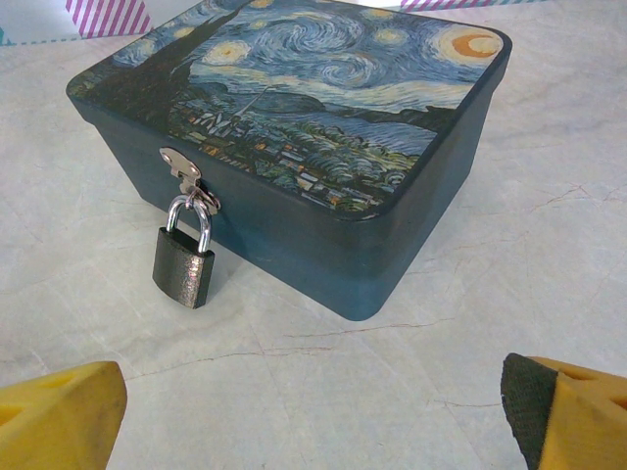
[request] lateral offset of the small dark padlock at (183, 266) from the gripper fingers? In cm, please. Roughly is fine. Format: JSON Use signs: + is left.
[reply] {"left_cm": 6}
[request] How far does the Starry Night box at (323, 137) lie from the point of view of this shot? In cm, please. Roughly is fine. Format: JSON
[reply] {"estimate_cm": 14}
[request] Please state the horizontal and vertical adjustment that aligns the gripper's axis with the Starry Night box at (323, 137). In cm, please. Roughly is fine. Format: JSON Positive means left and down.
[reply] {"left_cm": 0, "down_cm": -4}
